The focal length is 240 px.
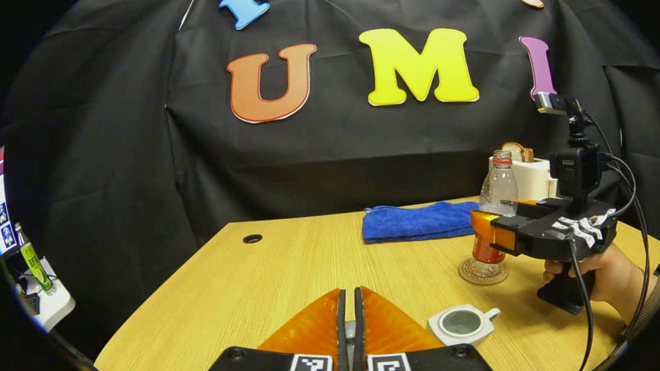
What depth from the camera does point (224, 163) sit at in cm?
68.3

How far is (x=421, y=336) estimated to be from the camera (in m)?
0.080

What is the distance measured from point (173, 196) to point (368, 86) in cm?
70.9

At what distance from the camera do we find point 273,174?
0.672 metres

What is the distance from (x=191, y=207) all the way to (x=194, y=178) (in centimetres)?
11.1

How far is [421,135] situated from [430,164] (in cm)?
9.4

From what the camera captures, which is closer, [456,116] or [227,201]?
[456,116]

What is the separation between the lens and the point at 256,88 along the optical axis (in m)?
0.646

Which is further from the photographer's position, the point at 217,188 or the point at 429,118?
the point at 217,188

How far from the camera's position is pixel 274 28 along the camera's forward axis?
620 mm

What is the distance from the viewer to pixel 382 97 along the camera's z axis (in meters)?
0.596

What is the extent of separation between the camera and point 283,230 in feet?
1.931

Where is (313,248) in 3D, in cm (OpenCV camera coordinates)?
(-3.6, 14.8, 47.8)

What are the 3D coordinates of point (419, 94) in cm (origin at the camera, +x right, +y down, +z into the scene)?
(23.8, -28.7, 57.5)

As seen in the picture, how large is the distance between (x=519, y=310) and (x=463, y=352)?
262 mm

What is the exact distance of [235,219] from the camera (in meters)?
0.735

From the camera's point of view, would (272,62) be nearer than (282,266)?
No
